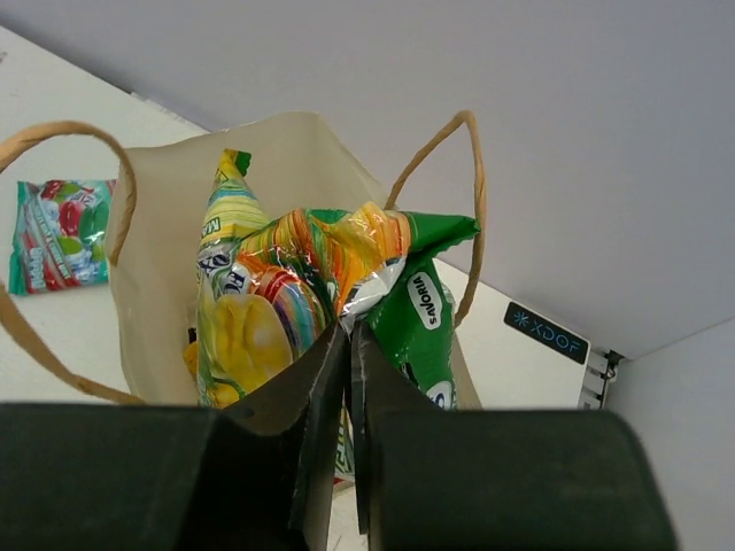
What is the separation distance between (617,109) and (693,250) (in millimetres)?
162

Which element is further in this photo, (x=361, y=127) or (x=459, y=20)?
(x=361, y=127)

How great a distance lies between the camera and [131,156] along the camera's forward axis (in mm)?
228

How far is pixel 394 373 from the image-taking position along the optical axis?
99 millimetres

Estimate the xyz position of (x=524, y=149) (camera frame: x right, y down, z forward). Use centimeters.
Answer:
(14.1, -12.0, 40.5)

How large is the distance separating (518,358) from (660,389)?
0.150 meters

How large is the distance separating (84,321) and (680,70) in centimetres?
54.6

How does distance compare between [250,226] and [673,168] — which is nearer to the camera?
[250,226]

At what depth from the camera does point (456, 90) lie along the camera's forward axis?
389 millimetres

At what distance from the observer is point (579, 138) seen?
373 mm

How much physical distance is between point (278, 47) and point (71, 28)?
1.023ft

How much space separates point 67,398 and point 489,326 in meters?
0.445

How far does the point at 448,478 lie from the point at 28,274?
1.742 feet

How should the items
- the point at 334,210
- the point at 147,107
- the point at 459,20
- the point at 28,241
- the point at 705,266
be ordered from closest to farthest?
the point at 334,210 → the point at 459,20 → the point at 705,266 → the point at 28,241 → the point at 147,107

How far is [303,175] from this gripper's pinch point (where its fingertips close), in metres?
0.157

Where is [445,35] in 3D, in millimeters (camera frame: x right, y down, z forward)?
(62, -197, 356)

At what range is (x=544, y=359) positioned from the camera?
0.536 metres

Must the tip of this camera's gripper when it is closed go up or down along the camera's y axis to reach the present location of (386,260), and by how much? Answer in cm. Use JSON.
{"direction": "up", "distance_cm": 2.3}

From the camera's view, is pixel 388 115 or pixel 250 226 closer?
pixel 250 226

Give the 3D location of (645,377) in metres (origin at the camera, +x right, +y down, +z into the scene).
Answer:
(0.322, 0.110, 0.516)

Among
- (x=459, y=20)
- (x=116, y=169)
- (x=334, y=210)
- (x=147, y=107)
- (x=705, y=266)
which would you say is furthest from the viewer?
(x=147, y=107)

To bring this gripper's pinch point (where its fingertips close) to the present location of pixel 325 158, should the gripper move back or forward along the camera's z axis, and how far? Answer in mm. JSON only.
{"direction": "forward", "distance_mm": 121}

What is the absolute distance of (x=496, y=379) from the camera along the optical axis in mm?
510

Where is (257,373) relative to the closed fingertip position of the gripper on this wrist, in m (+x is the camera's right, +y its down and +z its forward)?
(-0.032, 0.015, 0.005)

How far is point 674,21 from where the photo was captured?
0.285 meters

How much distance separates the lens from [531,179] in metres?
0.426

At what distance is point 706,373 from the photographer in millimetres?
435
